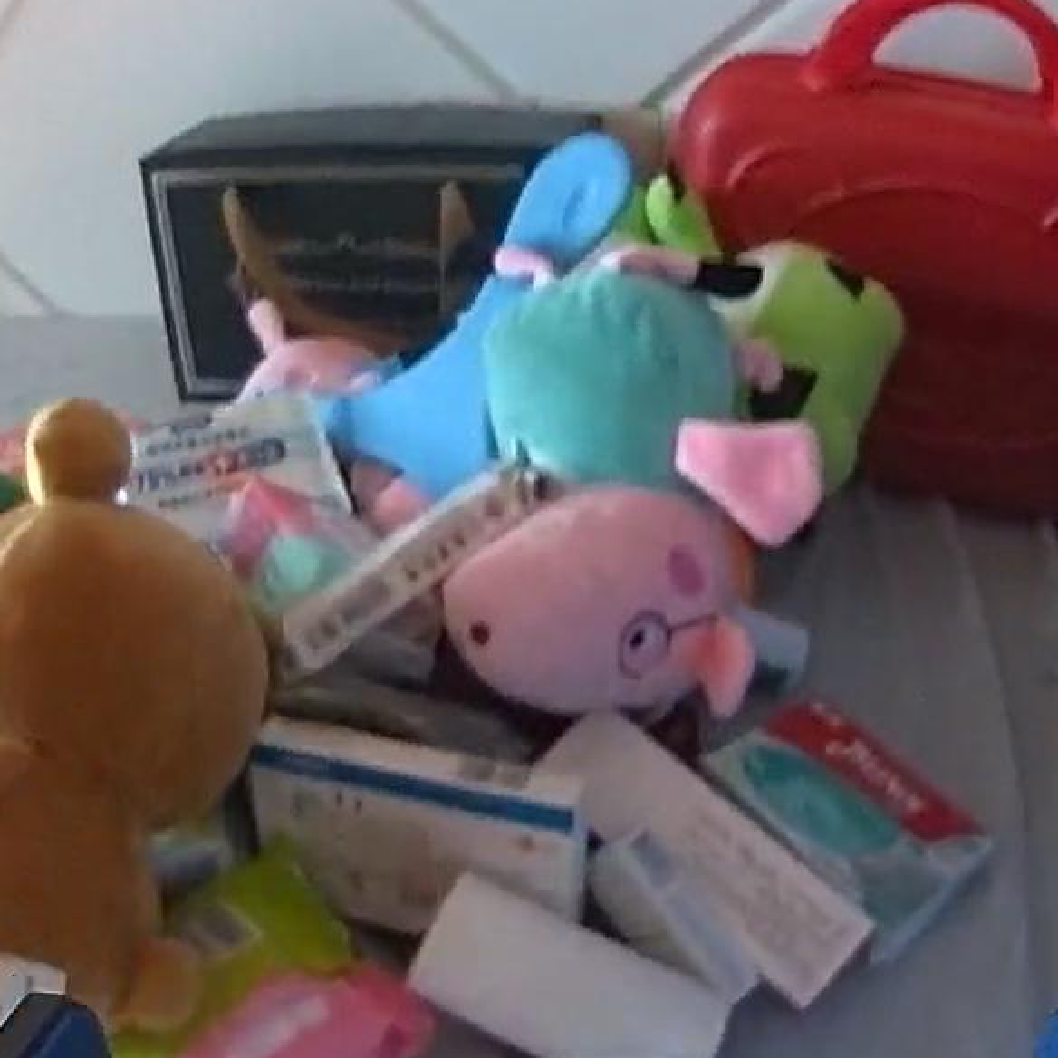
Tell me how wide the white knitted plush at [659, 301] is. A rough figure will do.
I don't see the white knitted plush anywhere in the frame.
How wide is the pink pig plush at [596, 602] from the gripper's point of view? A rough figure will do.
Somewhere near 8 cm.
